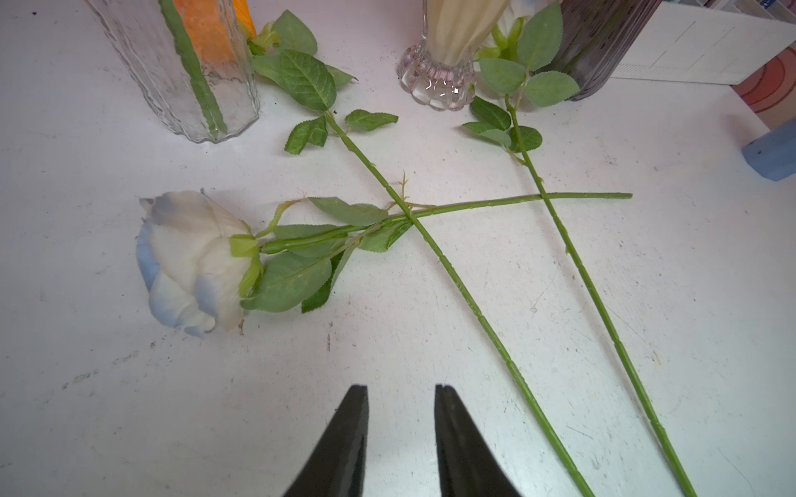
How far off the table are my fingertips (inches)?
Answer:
The drop is 3.6 inches.
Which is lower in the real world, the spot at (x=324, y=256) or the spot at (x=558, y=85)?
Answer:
It's the spot at (x=324, y=256).
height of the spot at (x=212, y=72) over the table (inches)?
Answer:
Its height is 2.0 inches.
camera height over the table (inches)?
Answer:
It's 7.7 inches up.
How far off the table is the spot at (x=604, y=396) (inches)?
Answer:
Its height is 0.0 inches.
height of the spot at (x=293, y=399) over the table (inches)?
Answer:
It's 0.0 inches up.
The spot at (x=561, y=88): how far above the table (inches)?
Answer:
It's 1.8 inches up.
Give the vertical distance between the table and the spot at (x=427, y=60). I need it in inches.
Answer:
Its height is 1.0 inches.
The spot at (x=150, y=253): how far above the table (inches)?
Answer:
It's 2.2 inches up.
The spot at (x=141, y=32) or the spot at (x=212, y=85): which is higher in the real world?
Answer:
It's the spot at (x=141, y=32).
